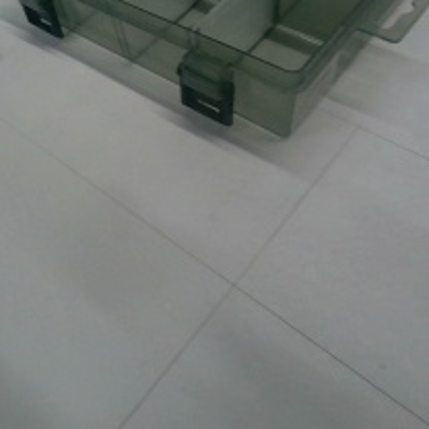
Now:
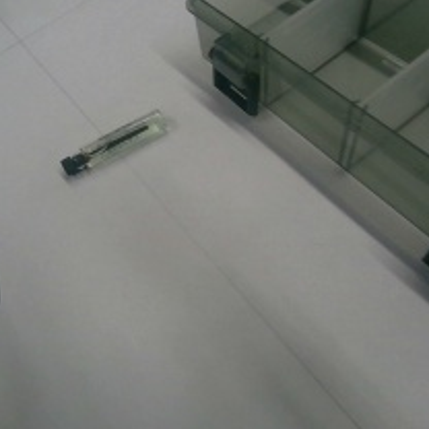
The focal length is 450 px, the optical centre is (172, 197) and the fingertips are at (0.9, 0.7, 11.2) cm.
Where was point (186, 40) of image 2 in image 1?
out of view
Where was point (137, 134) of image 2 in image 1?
out of view
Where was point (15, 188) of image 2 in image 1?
out of view
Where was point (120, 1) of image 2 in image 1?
out of view
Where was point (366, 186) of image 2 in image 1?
[146, 69]
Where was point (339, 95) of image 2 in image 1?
out of view
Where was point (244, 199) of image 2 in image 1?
[58, 97]
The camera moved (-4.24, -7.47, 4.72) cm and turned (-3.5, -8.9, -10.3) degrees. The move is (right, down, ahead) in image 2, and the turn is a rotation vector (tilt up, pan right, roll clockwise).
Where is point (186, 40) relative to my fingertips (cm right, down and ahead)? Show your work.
Same point in image 1: out of view, so can't triangulate
Estimated depth ≈ 24.4 cm
Right of the camera = (x − centre x) × depth ÷ focal length = (186 − 172) × 24.4 ÷ 450 = 0.8 cm
Down from the camera = (y − centre y) × depth ÷ focal length = (40 − 197) × 24.4 ÷ 450 = -8.5 cm
Offset = (right, down, depth) − fingertips = (0.8, -8.5, 24.4) − (0.9, 0.7, 11.2) = (-0.1, -9.2, 13.2) cm
Between the fingers? no
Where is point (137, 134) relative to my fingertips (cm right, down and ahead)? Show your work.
Same point in image 1: out of view, so can't triangulate
Estimated depth ≈ 21.0 cm
Right of the camera = (x − centre x) × depth ÷ focal length = (137 − 172) × 21.0 ÷ 450 = -1.6 cm
Down from the camera = (y − centre y) × depth ÷ focal length = (134 − 197) × 21.0 ÷ 450 = -2.9 cm
Offset = (right, down, depth) − fingertips = (-1.6, -2.9, 21.0) − (0.9, 0.7, 11.2) = (-2.5, -3.6, 9.8) cm
Between the fingers? no
